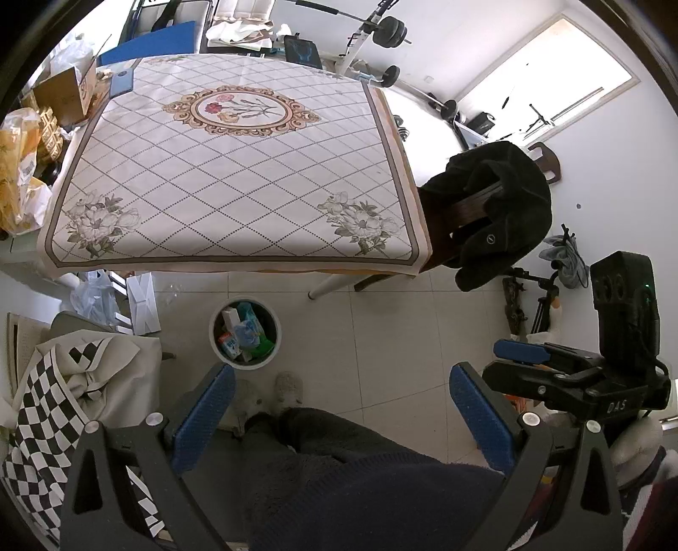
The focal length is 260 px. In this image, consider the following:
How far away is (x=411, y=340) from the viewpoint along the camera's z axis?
1392mm

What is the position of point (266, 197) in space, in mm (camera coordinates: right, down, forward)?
(-139, -169, 452)

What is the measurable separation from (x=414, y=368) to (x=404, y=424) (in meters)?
0.323

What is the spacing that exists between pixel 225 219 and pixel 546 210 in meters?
1.070

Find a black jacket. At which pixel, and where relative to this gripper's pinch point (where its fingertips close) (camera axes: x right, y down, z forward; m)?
(500,212), offset (0.641, -0.339, 0.746)

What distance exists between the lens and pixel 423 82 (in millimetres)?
2180

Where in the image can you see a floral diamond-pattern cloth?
[237, 170]

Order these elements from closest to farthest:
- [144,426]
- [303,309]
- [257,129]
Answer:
[144,426], [257,129], [303,309]

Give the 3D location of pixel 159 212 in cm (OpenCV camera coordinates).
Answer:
(-31.3, -12.9, 35.6)

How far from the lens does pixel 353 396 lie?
117.0 cm

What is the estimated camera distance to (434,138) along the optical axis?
2.149 meters

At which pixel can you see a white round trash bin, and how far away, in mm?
[271,329], 882 mm

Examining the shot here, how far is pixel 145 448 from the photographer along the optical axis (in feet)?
0.171

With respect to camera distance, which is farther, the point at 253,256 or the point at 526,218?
the point at 526,218

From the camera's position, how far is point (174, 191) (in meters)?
0.374

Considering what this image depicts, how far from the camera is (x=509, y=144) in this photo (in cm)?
79.7

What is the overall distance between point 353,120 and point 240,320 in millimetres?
729

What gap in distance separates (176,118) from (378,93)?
664 millimetres

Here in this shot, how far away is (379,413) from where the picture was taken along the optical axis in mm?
1201

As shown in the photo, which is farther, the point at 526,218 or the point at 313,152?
the point at 526,218
